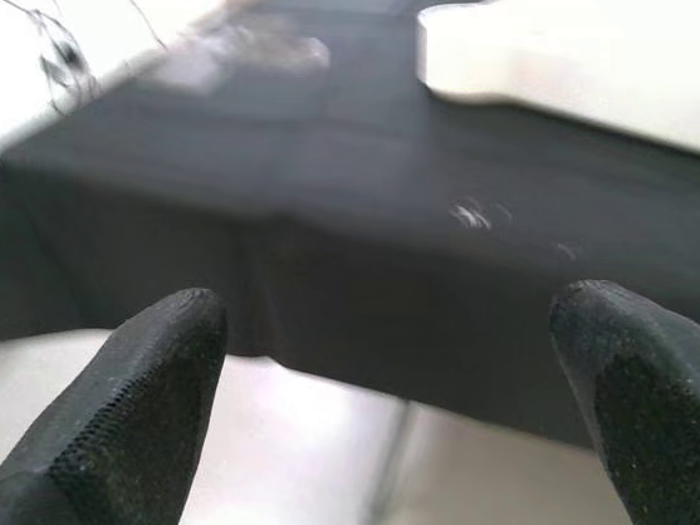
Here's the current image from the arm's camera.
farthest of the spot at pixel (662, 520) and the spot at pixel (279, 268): spot at pixel (279, 268)
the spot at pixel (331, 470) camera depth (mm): 835
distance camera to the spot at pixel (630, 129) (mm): 287
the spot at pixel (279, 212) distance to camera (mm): 259
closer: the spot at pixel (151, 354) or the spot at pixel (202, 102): spot at pixel (151, 354)
